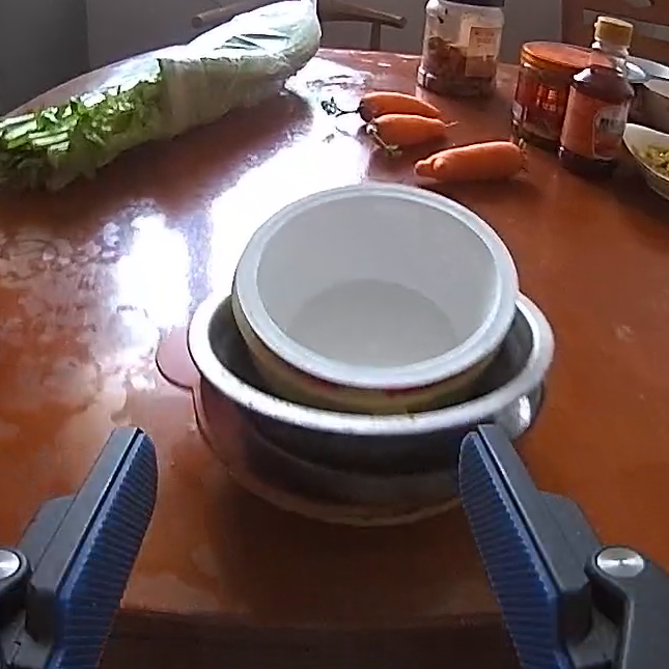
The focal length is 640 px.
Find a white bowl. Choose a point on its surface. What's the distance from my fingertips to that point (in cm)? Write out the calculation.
Where the fingertips would meet: pixel (312, 439), depth ≈ 13.1 cm
White bowl: pixel (362, 284), depth ≈ 29.3 cm
Ahead = object depth − fingertip depth = 29.3 − 13.1 = 16.2 cm
Right of the fingertips ≈ 2.3 cm
Down from the fingertips ≈ -3.0 cm
Total distance = √(ahead² + right² + down²) = √(16.2² + 2.3² + (-3.0)²) = 16.6 cm
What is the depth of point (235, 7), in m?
1.382
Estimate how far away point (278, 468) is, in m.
0.224
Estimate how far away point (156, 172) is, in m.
0.520
